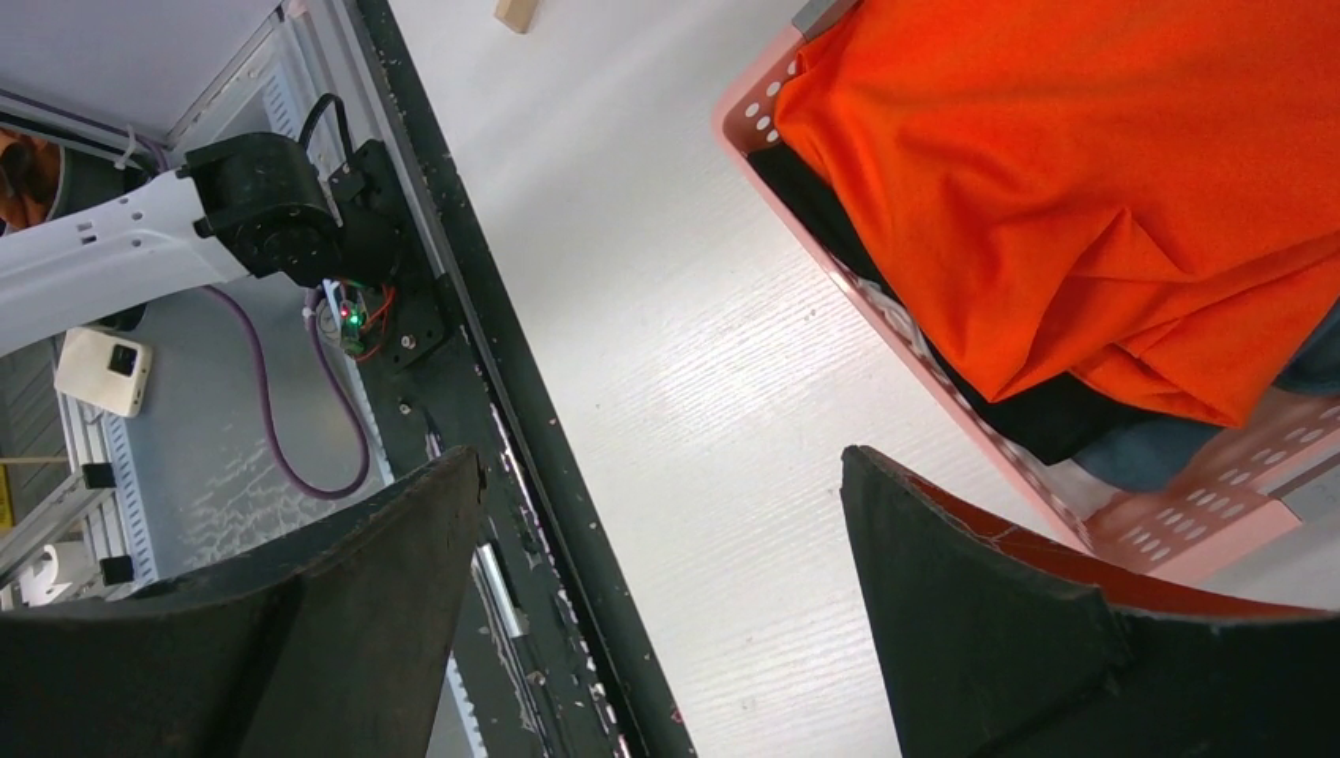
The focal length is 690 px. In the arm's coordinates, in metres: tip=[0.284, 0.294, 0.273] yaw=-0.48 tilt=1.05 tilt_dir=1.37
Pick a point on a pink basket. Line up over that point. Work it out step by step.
Pink basket: at (1179, 532)
Where the gripper would land: (865, 452)
Offset right in the image ~ 0.132 m
Offset up in the image ~ -0.030 m
Image right, in the arm's axes = (cos(yaw), sin(yaw)) = (cos(-0.48), sin(-0.48)) = (0.887, -0.462)
Image up, in the arm's axes = (-sin(yaw), cos(yaw)) = (0.462, 0.887)
Move = offset right * image right + offset up * image up = 0.132 * (0.887, -0.462) + (-0.030) * (0.462, 0.887) = (0.103, -0.088) m
New position = tip + move = (0.284, 0.294) + (0.103, -0.088) = (0.387, 0.206) m
Length of the move = sqrt(0.103**2 + (-0.088)**2) = 0.135 m
Lined up before the move (within 0.02 m)? 0.135 >= 0.02, so no
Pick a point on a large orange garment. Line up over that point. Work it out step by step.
Large orange garment: at (1072, 153)
Where the gripper would land: (865, 452)
Offset right in the image ~ 0.099 m
Offset up in the image ~ 0.116 m
Image right, in the arm's axes = (cos(yaw), sin(yaw)) = (cos(-0.48), sin(-0.48)) = (0.887, -0.462)
Image up, in the arm's axes = (-sin(yaw), cos(yaw)) = (0.462, 0.887)
Move = offset right * image right + offset up * image up = 0.099 * (0.887, -0.462) + 0.116 * (0.462, 0.887) = (0.141, 0.057) m
New position = tip + move = (0.284, 0.294) + (0.141, 0.057) = (0.425, 0.351) m
Length of the move = sqrt(0.141**2 + 0.057**2) = 0.152 m
Lined up before the move (within 0.02 m)? 0.152 >= 0.02, so no
